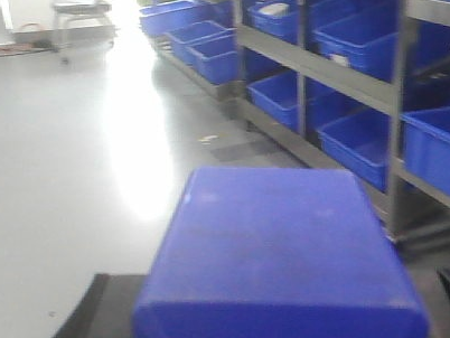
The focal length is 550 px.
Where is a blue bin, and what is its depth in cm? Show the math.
Location: (279, 313)
Edges: (134, 306), (422, 306)
Span in the image = 422 - 134 = 288 px
Physical span ~ 4.2 cm
Distance from the camera = focal length * physical span / span in the image = 550 * 4.2 / 288 = 8.0 cm
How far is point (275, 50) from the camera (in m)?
2.386
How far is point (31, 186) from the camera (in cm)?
242.5
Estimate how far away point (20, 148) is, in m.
2.804
